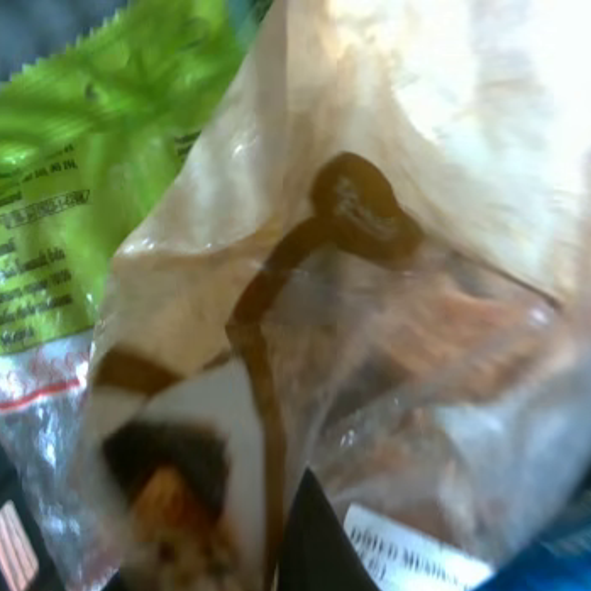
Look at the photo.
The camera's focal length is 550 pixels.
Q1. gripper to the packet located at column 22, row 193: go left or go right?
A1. Left

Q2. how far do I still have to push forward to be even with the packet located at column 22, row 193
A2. 4.8 centimetres

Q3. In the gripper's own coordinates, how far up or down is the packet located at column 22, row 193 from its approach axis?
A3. 4.1 centimetres up

